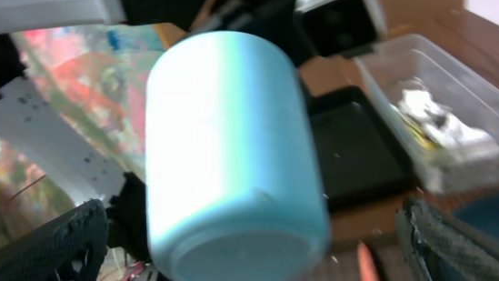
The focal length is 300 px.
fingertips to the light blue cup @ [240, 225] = 0.8 cm
